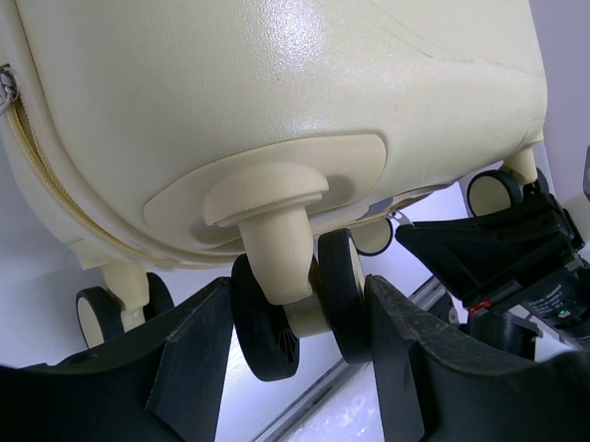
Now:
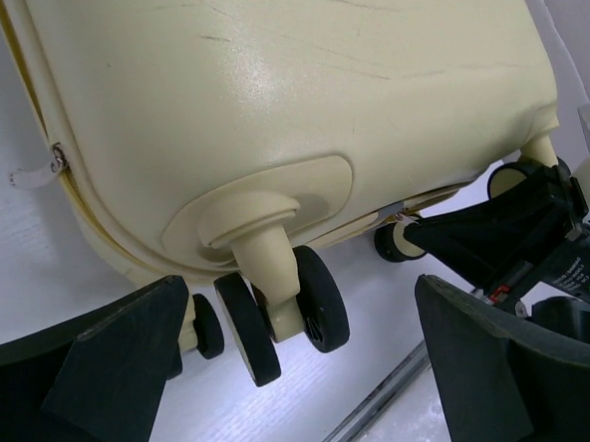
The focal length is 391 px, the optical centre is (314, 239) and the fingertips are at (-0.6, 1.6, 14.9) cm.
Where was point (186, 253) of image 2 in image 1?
[174, 230]
